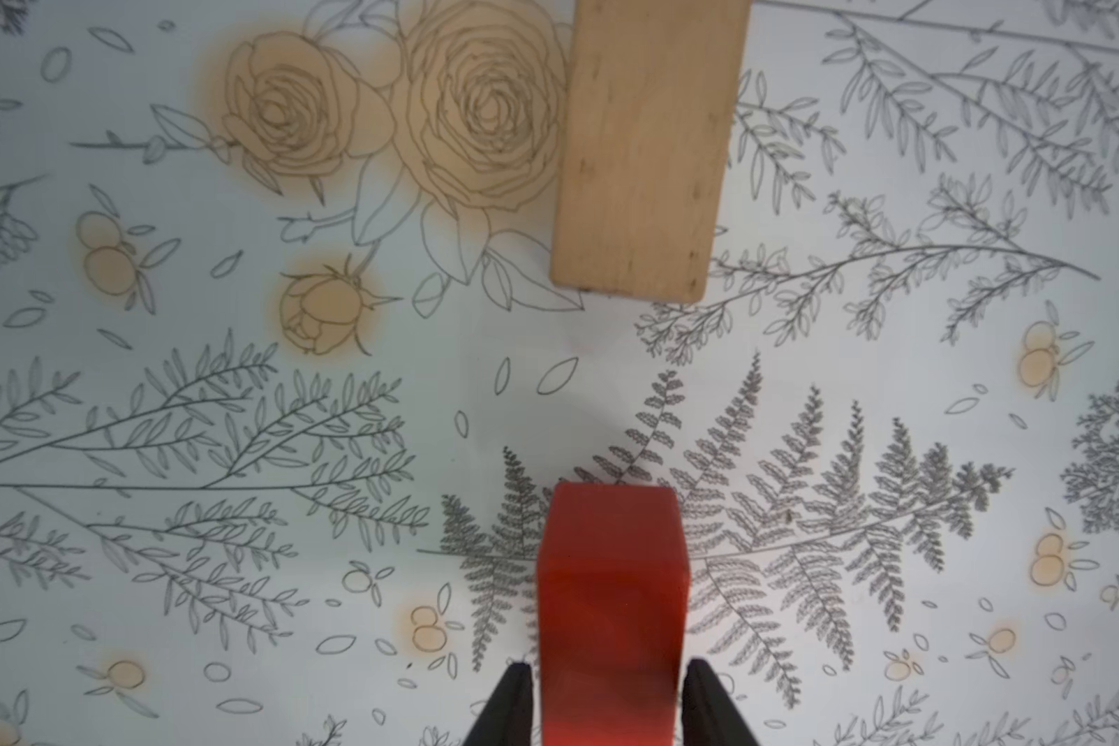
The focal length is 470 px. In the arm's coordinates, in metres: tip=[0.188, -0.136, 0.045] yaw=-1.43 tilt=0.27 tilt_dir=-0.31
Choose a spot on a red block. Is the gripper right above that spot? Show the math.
Red block: pixel (614, 574)
Spot straight below the gripper: (601, 682)
Offset right in the image ≈ 0.003 m
Offset up in the image ≈ 0.026 m
Image right, in the arm's axes = (cos(yaw), sin(yaw)) = (cos(-1.43), sin(-1.43)) = (0.140, -0.990)
Image up, in the arm's axes = (-sin(yaw), cos(yaw)) = (0.990, 0.140)
Move = offset right × image right + offset up × image up = 0.003 × (0.140, -0.990) + 0.026 × (0.990, 0.140) = (0.026, 0.001) m
Target = tip + move = (0.188, -0.136) + (0.026, 0.001) = (0.214, -0.135) m
Length of the move = √(0.026² + 0.001²) = 0.026 m
Lined up (within 0.02 m)? 0.026 ≥ 0.02, so no
